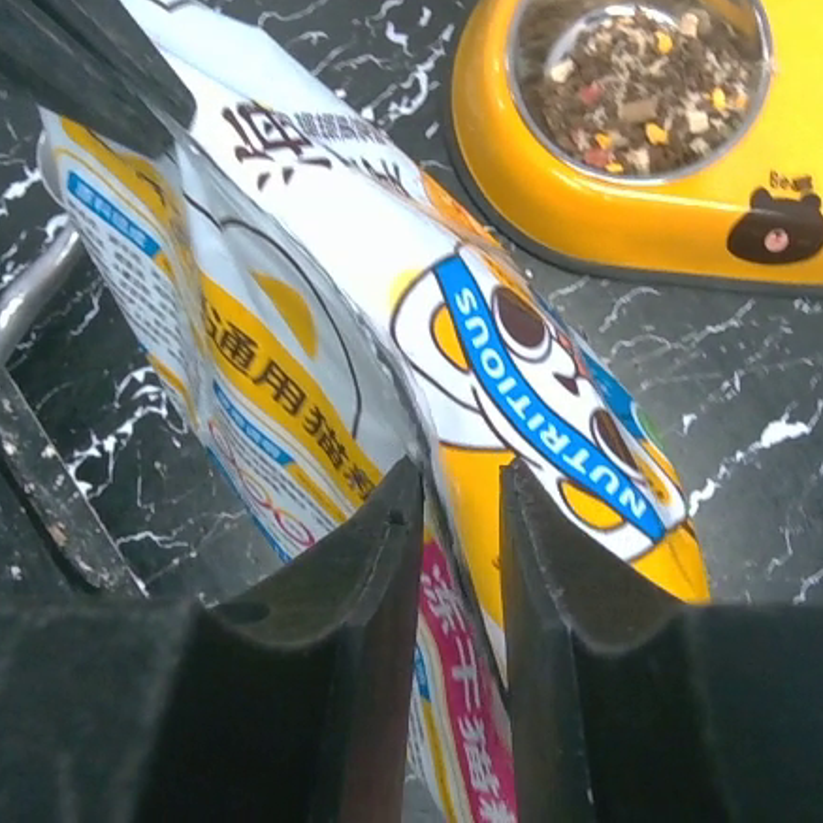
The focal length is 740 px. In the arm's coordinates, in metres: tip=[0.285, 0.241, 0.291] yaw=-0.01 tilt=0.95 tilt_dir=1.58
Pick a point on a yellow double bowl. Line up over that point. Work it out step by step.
Yellow double bowl: pixel (822, 4)
Spot straight below the gripper: (467, 469)
Error right in the picture ≈ 0.181 m
Error up in the picture ≈ 0.237 m
Picture right, in the arm's axes = (cos(yaw), sin(yaw)) = (cos(-0.01), sin(-0.01)) = (1.000, -0.010)
Picture up, in the arm's axes = (-sin(yaw), cos(yaw)) = (0.010, 1.000)
Move = error right · picture right + error up · picture up = 0.181 · (1.000, -0.010) + 0.237 · (0.010, 1.000) = (0.183, 0.235) m
Target = tip + move = (0.285, 0.241) + (0.183, 0.235) = (0.468, 0.476) m
Distance to move = √(0.183² + 0.235²) = 0.298 m
Lined up before the move (within 0.02 m)? 0.298 ≥ 0.02, so no
